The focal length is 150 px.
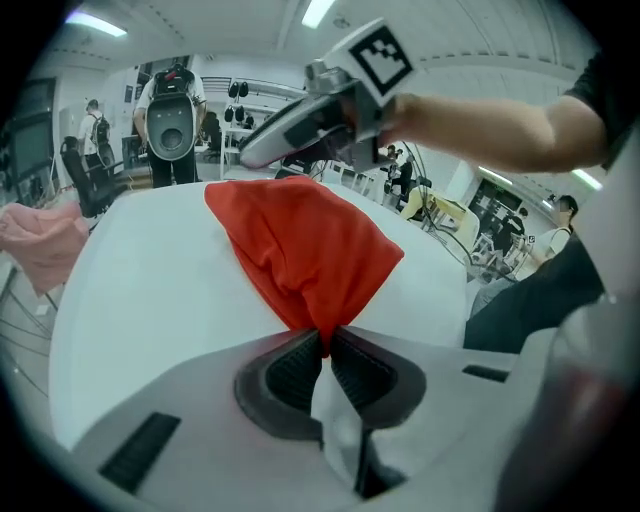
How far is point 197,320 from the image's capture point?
106 mm

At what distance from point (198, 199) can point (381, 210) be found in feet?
1.844

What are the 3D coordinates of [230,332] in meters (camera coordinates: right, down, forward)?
(-0.079, 0.069, 0.110)

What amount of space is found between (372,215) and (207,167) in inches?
151.07

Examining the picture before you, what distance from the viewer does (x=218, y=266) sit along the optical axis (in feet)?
0.521

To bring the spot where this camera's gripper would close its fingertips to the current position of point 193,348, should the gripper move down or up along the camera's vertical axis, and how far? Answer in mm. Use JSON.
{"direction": "down", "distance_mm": 25}

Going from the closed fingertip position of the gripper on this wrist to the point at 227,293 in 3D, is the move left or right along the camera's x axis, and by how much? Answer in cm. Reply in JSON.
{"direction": "left", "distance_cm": 10.5}

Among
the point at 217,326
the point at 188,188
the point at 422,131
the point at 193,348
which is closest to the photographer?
the point at 193,348

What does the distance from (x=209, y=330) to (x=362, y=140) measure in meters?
0.236

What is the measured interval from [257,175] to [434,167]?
5296 millimetres

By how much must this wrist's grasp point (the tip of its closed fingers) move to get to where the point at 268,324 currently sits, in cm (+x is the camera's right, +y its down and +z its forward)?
(-5.7, 1.3, 1.7)

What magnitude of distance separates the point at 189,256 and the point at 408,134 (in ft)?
1.027

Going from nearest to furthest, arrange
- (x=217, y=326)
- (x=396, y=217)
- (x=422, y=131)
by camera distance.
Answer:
(x=217, y=326)
(x=422, y=131)
(x=396, y=217)

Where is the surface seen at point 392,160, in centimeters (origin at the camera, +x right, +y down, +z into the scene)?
(9.5, -12.4, 17.5)

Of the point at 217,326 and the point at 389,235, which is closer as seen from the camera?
the point at 217,326

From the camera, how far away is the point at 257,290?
15.1cm

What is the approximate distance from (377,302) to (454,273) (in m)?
0.292

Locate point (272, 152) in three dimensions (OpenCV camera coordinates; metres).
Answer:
(-0.050, -0.101, 0.132)

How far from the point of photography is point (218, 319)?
0.114 m

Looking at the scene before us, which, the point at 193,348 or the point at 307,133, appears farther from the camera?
the point at 307,133

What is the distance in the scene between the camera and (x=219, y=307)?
12.3 centimetres

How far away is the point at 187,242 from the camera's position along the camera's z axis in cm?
17.0

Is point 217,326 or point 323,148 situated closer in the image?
point 217,326

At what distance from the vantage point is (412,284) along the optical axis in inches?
9.02

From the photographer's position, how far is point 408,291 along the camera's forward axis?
21.2 cm

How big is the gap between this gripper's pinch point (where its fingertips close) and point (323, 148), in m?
0.190

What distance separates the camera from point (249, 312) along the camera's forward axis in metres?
0.130
